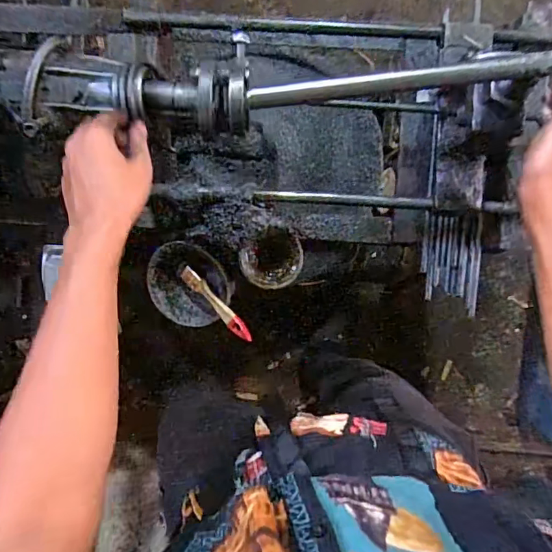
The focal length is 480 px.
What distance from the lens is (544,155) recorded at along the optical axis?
1.320ft

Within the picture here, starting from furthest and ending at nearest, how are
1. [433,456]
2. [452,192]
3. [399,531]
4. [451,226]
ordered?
[451,226] > [452,192] > [433,456] > [399,531]

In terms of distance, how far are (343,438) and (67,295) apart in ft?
1.00

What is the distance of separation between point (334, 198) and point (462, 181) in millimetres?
153

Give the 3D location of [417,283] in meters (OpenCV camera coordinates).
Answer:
(0.198, 0.010, 0.678)

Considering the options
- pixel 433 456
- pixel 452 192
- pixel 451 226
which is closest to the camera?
pixel 433 456

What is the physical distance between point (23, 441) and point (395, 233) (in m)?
0.51

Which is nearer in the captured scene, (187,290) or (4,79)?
(4,79)

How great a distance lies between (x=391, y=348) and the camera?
70.9 centimetres

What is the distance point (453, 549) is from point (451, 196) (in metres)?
0.39

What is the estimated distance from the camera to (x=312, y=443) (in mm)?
482

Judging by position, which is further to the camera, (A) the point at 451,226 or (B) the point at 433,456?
(A) the point at 451,226

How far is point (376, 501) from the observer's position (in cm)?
37.4

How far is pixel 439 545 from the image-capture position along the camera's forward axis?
338 mm

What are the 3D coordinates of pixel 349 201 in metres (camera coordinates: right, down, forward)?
(0.094, -0.095, 0.618)

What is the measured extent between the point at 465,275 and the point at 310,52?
0.38 meters

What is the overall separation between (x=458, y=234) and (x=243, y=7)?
980 millimetres

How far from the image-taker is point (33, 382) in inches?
13.60

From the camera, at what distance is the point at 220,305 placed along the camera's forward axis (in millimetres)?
675

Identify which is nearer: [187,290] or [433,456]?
[433,456]

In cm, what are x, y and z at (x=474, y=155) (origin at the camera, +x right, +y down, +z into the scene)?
(22.9, -13.9, 55.7)

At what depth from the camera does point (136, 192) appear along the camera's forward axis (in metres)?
0.43

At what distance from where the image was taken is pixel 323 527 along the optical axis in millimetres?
336
